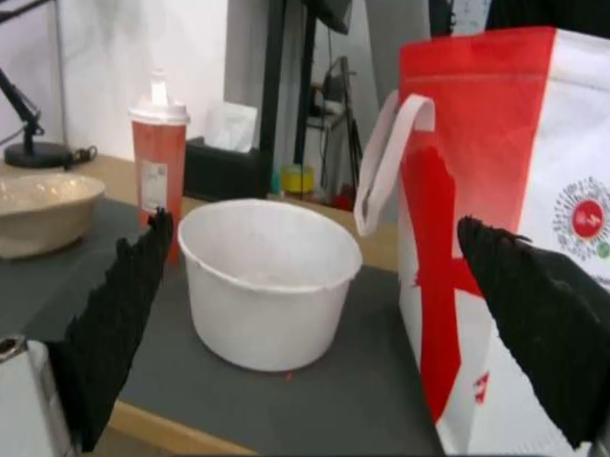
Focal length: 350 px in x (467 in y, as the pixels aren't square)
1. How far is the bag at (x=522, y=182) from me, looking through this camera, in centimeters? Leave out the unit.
28
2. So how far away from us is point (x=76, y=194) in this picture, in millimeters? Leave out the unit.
602
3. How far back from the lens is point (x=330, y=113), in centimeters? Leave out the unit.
225
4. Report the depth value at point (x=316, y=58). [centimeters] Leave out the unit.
281
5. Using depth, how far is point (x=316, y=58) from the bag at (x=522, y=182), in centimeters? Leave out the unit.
273
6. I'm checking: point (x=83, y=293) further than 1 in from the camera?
yes
